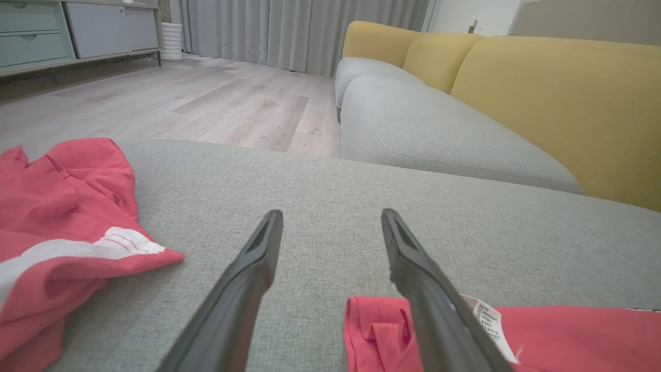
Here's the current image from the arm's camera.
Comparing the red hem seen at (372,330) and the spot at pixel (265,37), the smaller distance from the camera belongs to the red hem seen at (372,330).
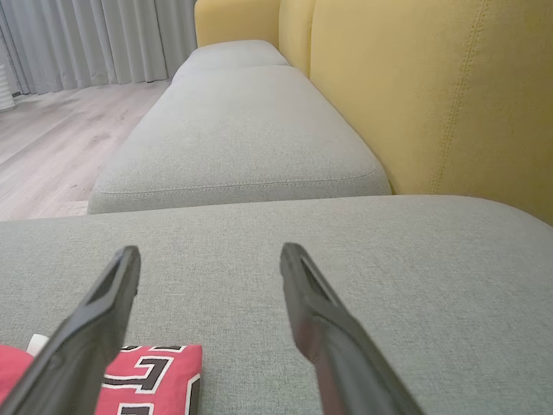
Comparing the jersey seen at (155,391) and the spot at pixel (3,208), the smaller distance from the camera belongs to the jersey seen at (155,391).
